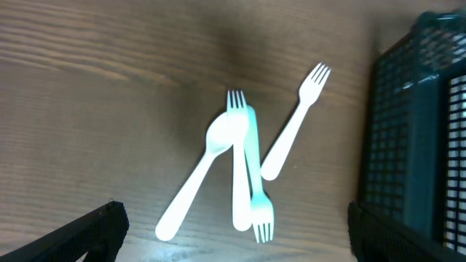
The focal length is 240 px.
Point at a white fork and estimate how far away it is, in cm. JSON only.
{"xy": [313, 84], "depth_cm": 30.5}
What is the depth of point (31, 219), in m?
0.242
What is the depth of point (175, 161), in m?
0.271
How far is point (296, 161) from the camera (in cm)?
29.1
